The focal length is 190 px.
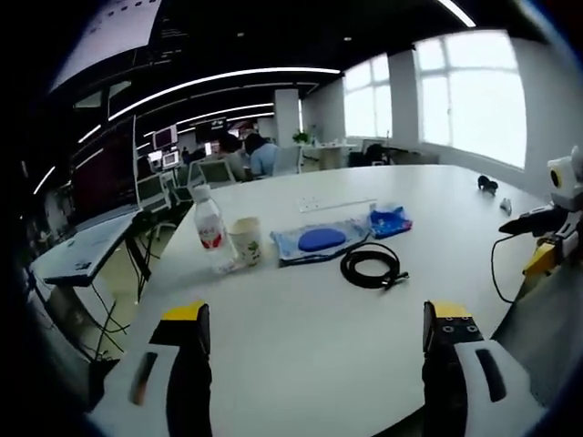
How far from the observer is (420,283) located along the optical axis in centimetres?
29.8

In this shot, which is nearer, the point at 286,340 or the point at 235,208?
the point at 286,340

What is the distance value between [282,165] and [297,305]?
204.5 centimetres

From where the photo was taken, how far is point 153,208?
75.38 inches

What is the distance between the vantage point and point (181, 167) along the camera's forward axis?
87.25 inches

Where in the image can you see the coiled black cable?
(372, 266)

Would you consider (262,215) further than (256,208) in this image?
No

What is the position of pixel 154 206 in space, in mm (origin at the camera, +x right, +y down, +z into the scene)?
(-2053, -246, 1917)

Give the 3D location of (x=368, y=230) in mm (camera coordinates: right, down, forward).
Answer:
(134, 14, 434)

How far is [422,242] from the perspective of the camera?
0.412 metres

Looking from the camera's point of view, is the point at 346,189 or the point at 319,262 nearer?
the point at 319,262

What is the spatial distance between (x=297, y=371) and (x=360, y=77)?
15.440ft

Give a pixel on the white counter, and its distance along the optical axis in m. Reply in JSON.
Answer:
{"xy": [301, 364], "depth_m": 0.194}

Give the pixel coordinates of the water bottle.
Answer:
[209,228]

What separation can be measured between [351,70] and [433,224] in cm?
468.9

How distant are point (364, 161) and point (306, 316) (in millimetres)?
2765

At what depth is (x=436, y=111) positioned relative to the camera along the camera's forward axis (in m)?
2.015

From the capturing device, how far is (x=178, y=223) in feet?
7.862

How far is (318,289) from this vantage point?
12.50 inches

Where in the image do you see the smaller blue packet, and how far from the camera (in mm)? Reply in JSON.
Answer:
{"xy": [389, 219], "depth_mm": 492}

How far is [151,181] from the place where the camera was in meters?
1.776

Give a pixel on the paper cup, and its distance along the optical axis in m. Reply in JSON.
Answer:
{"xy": [246, 241], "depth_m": 0.354}
